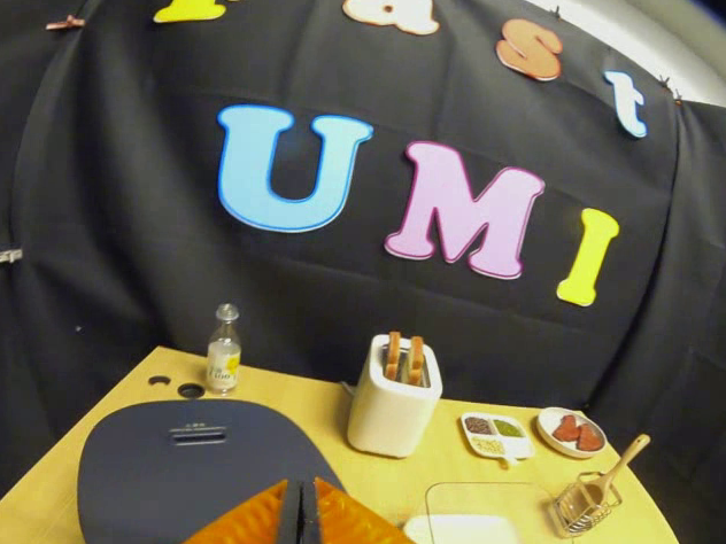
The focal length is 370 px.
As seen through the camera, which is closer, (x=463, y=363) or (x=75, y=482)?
(x=75, y=482)

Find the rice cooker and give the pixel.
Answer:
[197,463]

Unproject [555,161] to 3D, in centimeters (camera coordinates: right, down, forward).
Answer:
(50.5, -33.5, 81.9)

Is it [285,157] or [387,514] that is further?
[285,157]

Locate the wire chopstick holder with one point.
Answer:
[579, 504]

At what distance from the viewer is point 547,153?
0.815 meters

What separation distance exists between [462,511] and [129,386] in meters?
0.658

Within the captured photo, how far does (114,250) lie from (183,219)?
0.194m

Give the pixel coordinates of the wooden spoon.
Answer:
(626, 457)

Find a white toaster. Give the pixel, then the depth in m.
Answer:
[394, 398], 0.542 m

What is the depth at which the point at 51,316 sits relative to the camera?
67.5 cm

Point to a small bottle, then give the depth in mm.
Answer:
(223, 352), 613 mm

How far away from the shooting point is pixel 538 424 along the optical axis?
0.723m

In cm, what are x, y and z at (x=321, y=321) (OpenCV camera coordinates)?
(-9.8, 13.3, 85.1)

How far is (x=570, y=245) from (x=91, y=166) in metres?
1.208

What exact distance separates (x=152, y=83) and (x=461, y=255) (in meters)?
0.874

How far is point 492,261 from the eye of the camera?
2.750 ft

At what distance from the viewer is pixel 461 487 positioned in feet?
1.514

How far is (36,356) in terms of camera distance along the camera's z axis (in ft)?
2.150

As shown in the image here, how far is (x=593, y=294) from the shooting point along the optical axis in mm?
890

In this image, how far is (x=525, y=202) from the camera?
822 millimetres

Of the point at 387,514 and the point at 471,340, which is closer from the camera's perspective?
the point at 387,514
